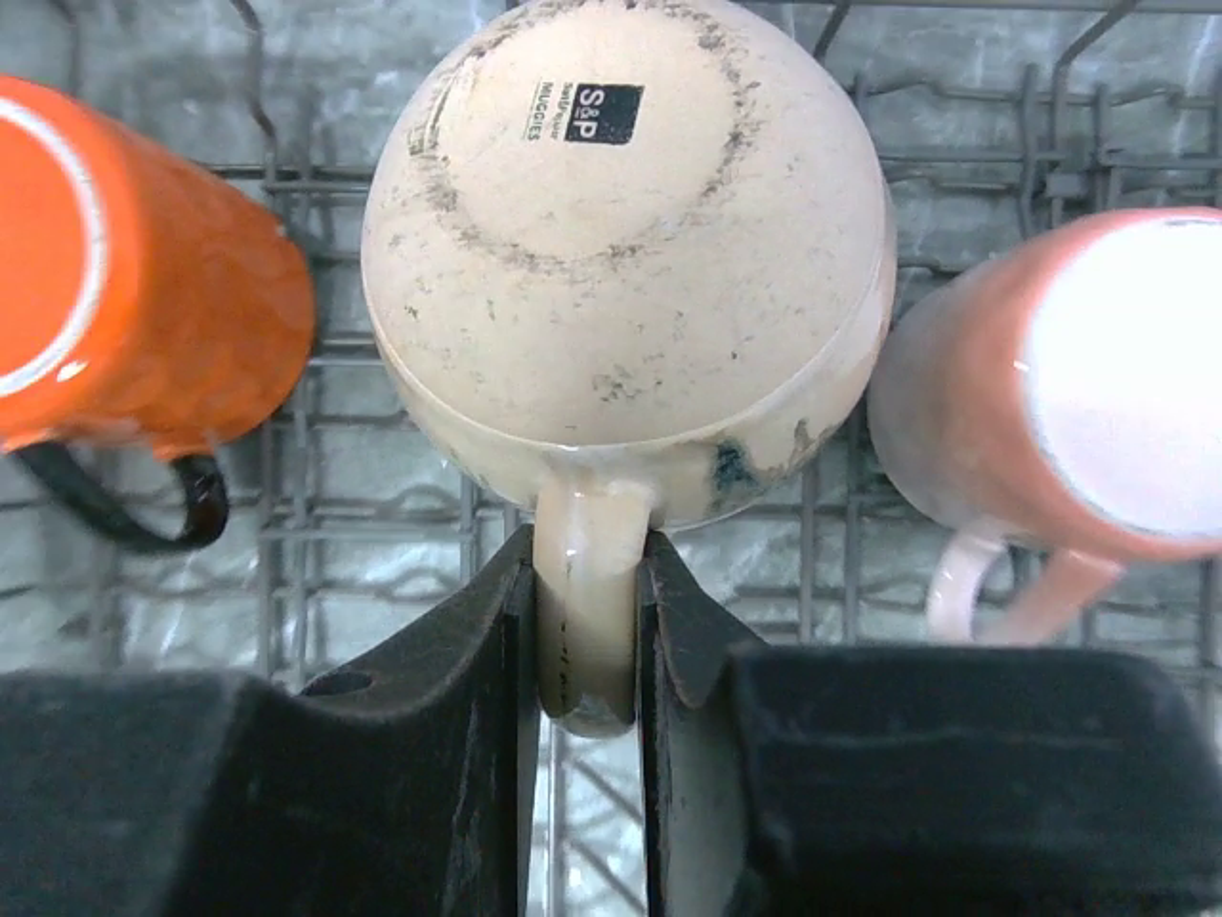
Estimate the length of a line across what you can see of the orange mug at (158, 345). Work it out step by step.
Physical size ≈ 10.7 cm
Opposite edges: (158, 144), (158, 551)
Size in pixels = 551 - 144 = 407 px
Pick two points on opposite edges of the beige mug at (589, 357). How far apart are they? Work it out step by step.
Physical size ≈ 8.1 cm
Opposite edges: (428, 433), (890, 217)
Size in pixels = √((890 - 428)² + (433 - 217)²) = 510 px
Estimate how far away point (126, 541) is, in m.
0.197
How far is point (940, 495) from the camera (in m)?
0.216
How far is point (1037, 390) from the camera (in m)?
0.165
